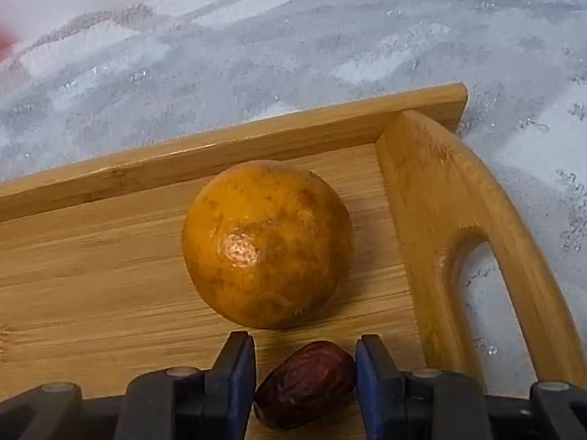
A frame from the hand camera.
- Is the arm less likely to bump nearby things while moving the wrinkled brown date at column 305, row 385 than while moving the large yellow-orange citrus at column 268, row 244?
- yes
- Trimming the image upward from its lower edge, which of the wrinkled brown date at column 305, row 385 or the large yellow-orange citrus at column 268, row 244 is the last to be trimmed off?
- the large yellow-orange citrus
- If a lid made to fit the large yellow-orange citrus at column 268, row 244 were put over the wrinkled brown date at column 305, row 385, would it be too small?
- no
